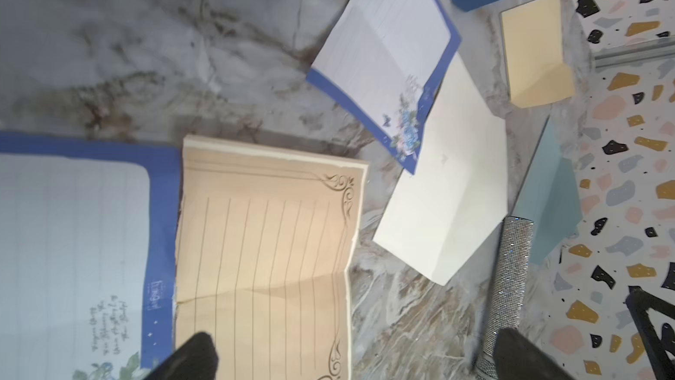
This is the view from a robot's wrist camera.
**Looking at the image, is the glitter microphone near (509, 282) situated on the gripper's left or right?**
right

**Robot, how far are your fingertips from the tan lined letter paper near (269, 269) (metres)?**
0.129

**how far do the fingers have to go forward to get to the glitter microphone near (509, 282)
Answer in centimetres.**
23.9

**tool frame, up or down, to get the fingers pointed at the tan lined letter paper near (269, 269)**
down

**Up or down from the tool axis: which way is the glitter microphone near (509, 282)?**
down

